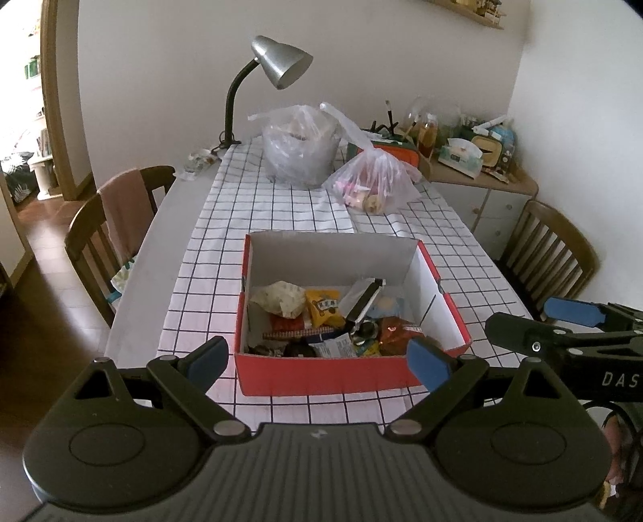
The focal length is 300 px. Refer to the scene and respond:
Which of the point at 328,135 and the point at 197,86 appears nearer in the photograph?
the point at 328,135

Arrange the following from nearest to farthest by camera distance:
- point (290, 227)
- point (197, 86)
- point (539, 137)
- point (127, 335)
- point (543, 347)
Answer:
point (543, 347) → point (127, 335) → point (290, 227) → point (197, 86) → point (539, 137)

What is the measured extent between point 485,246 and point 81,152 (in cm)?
316.2

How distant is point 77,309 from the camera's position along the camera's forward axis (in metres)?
1.24

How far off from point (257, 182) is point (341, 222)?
0.28 meters

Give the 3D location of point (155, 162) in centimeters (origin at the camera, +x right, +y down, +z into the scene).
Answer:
(-62.6, -40.6, 99.3)

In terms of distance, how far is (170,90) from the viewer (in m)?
0.83

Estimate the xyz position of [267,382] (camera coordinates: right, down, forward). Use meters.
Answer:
(-0.057, 0.131, 0.323)

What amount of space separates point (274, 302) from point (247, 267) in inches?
2.31

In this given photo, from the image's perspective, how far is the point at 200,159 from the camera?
2.827 ft

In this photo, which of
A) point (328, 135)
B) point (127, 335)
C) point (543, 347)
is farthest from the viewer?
point (328, 135)

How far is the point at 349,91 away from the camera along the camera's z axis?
96.5cm

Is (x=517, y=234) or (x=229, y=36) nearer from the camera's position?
(x=229, y=36)

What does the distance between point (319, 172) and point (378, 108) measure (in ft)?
1.65

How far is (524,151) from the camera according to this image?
106.0 cm

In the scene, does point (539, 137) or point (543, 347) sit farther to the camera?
point (539, 137)

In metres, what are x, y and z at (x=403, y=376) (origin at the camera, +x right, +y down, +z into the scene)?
(0.106, 0.134, 0.345)

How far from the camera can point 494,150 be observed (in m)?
1.03

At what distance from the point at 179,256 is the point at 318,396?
0.37 m

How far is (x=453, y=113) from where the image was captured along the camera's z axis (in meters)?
1.05

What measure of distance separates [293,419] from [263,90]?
39.55 inches

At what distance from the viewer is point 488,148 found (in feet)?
3.38

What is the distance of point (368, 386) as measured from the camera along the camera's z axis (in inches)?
14.13
